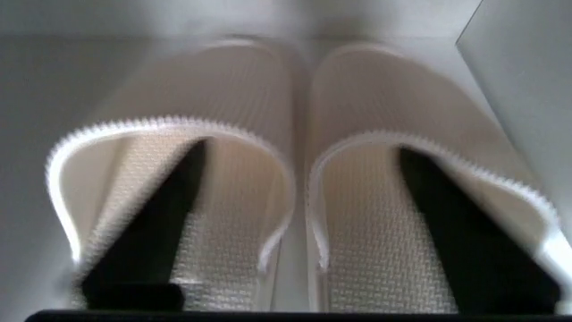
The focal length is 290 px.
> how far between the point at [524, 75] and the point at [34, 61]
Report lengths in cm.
30.3
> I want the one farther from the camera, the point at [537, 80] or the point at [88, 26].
point at [88, 26]
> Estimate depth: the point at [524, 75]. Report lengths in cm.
16.5
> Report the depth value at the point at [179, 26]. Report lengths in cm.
20.9
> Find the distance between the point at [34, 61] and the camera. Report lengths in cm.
19.2
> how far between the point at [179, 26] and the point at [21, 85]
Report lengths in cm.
10.4
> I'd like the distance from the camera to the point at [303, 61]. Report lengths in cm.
20.7
